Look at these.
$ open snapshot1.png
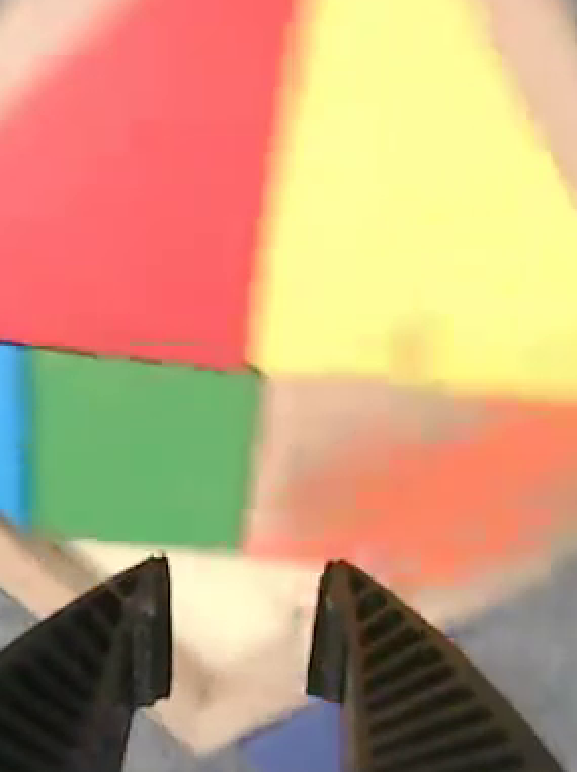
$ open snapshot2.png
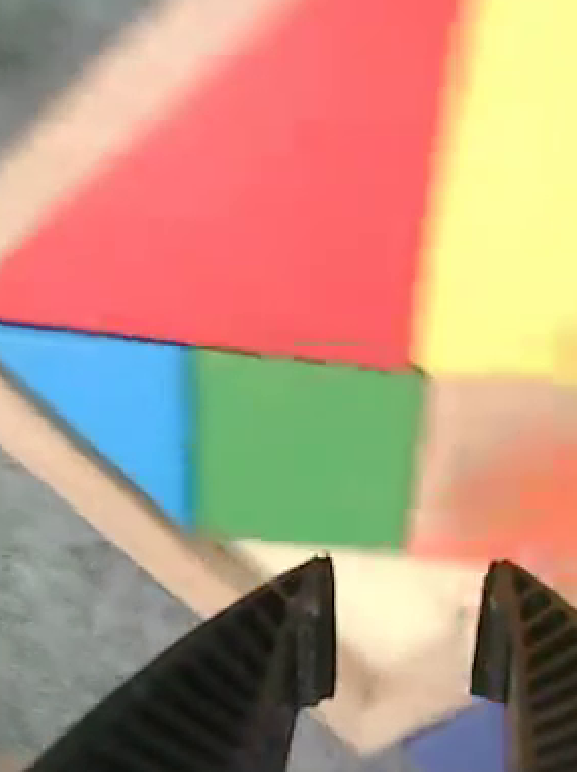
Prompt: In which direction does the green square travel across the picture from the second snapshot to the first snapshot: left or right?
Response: Left

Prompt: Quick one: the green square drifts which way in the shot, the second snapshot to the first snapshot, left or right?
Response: Left

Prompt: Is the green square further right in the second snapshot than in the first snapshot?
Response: Yes

